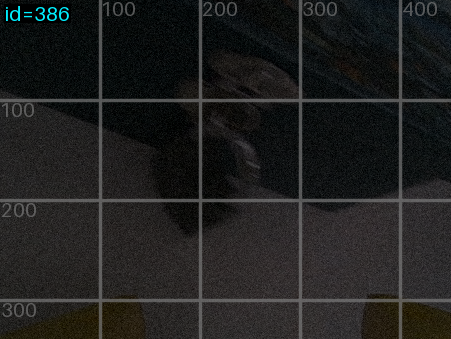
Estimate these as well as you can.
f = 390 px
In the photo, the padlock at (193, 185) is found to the left of the gripper.
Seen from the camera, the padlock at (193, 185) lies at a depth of five inches.
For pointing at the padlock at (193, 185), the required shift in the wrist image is up.
